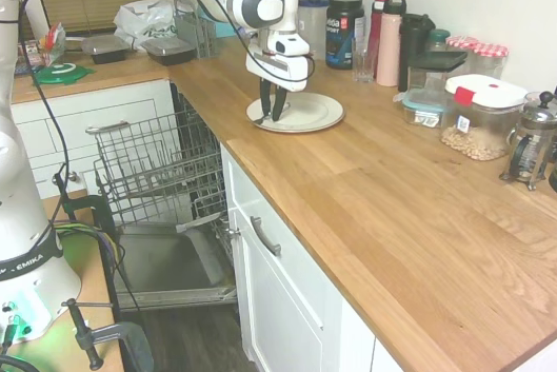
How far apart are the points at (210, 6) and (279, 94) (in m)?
0.246
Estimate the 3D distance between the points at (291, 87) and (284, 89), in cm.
5.1
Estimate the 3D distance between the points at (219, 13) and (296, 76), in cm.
21.0
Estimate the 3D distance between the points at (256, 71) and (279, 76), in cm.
9.5
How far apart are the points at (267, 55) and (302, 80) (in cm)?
10.3
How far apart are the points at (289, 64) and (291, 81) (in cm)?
3.8
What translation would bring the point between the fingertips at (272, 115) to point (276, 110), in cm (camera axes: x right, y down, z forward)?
1.3, -1.0, -4.0
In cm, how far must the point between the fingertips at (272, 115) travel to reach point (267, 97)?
4.6
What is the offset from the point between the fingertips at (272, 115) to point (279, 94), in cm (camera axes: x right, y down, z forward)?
2.2, -4.5, -6.3
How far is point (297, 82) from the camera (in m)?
0.926
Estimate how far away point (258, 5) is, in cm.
82.7
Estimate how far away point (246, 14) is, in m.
0.828
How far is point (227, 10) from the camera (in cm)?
85.1
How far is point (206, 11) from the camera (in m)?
0.903
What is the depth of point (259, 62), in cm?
100.8
